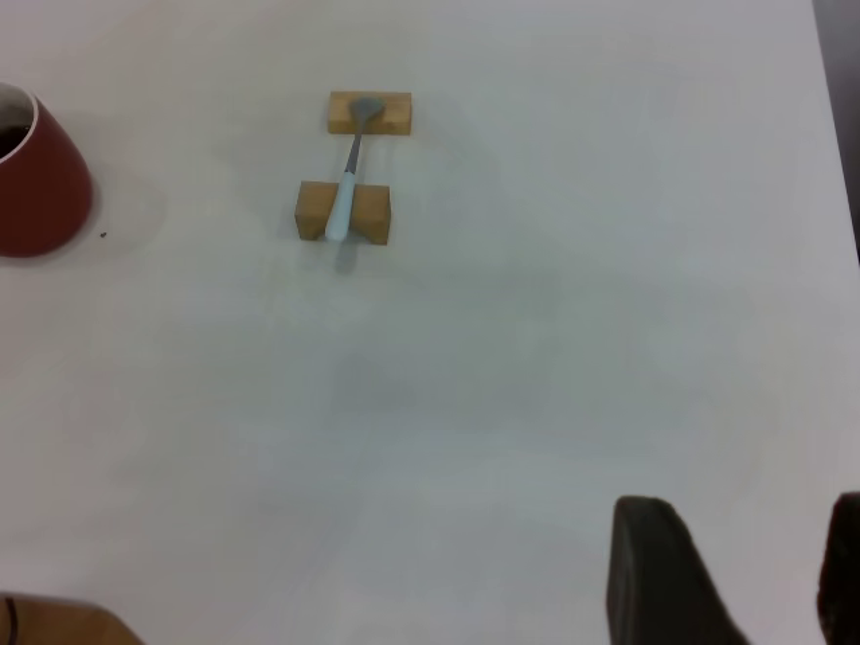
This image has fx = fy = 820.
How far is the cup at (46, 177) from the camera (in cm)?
57.5
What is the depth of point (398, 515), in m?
0.482
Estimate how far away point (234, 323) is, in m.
0.548
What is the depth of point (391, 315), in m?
0.550
